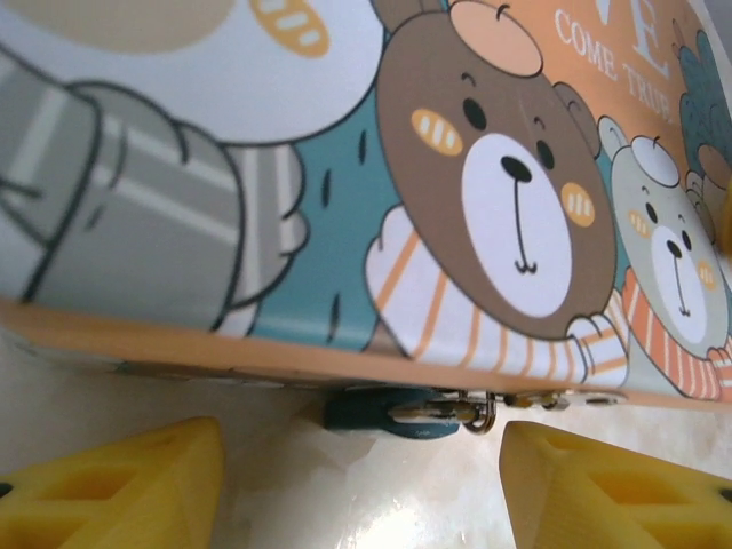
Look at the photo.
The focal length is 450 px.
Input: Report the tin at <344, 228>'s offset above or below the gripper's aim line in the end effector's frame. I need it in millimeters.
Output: up by 56mm
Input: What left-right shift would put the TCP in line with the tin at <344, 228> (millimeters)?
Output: left by 2mm
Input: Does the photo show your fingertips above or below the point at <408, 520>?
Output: above
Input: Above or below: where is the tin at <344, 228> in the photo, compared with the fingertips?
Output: above
